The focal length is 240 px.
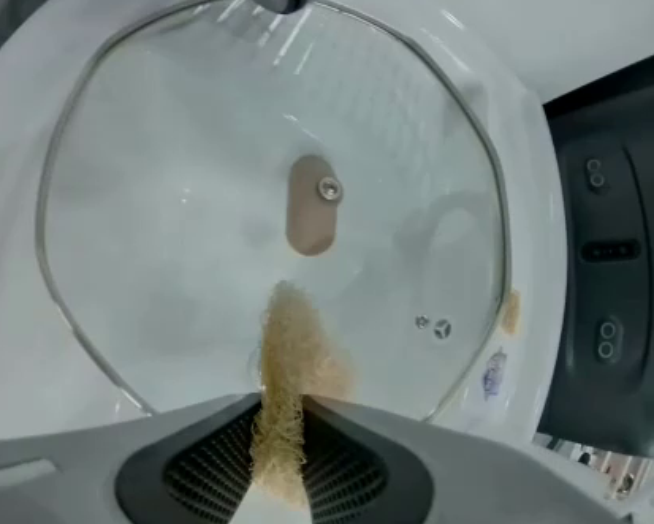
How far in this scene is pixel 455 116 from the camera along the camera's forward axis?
0.817ft

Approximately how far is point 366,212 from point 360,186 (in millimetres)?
22

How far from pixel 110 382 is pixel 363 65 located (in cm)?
34.0

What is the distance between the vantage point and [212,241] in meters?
0.142

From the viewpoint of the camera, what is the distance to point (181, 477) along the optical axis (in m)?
0.042

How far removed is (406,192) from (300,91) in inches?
4.87

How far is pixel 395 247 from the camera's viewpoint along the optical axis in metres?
0.210

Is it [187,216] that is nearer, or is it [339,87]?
[187,216]

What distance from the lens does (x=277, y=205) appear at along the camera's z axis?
6.33 inches

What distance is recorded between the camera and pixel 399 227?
212mm

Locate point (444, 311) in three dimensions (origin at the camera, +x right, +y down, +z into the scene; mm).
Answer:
(101, 41, 198)

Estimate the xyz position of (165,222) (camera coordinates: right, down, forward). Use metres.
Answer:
(-0.101, -0.027, 0.130)

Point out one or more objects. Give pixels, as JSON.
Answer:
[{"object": "scrub brush", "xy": [290, 355]}, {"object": "knob", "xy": [330, 189]}, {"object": "glass pot lid", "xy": [178, 197]}]

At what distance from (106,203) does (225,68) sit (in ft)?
0.398

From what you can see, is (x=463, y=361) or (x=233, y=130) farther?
(x=463, y=361)

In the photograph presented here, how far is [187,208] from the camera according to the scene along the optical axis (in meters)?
0.133

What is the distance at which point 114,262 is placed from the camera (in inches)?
4.88
